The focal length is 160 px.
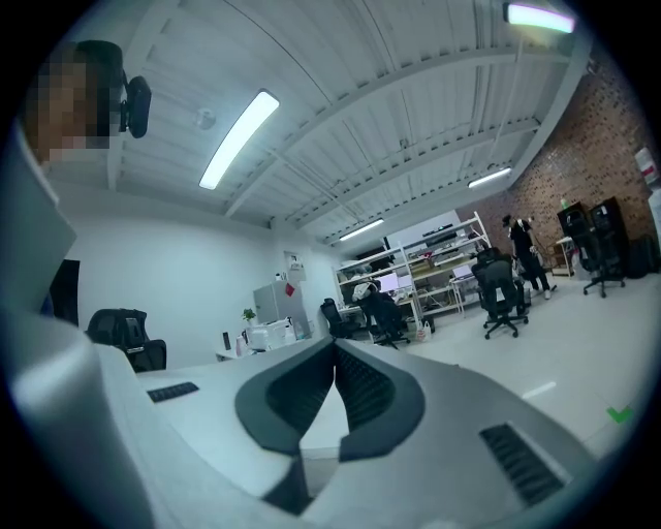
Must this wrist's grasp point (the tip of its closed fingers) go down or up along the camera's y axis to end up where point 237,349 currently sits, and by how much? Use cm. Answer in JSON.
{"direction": "down", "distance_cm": 79.3}

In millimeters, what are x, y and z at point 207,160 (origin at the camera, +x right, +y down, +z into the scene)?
(-1466, -1203, 1336)

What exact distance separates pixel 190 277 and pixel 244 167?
1.55 m

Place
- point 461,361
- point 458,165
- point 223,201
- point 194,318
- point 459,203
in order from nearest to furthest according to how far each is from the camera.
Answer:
point 461,361, point 194,318, point 223,201, point 458,165, point 459,203

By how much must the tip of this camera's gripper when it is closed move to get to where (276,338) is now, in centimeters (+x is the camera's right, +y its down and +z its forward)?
(-49.9, 65.0, 119.4)

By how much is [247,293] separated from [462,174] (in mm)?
4925

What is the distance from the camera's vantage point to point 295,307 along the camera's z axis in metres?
2.15

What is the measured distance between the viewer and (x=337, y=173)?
220.7 centimetres

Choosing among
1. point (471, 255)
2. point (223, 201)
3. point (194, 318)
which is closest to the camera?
point (194, 318)

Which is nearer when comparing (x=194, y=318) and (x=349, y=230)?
(x=194, y=318)

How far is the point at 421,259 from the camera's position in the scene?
323.1cm

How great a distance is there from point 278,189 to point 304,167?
0.57 meters

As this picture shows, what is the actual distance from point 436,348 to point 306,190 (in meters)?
3.15

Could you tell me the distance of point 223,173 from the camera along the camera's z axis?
1211mm

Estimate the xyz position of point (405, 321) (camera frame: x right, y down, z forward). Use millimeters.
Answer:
(1518, 1219, 2875)

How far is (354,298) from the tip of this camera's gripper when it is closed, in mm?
2392

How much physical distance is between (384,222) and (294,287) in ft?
10.54

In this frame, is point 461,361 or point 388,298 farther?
point 388,298

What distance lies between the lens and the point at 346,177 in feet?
7.65

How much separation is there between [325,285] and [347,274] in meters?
0.91

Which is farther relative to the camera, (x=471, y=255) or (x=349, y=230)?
(x=349, y=230)

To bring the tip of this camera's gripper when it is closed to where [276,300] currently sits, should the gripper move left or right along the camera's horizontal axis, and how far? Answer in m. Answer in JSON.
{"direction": "left", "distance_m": 0.708}

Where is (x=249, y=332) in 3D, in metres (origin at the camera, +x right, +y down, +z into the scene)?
(-0.849, 0.726, 1.419)

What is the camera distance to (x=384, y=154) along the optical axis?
77.39 inches

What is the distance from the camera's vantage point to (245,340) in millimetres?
1529

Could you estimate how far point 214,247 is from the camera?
191.3 cm

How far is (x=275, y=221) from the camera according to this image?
2.92 m
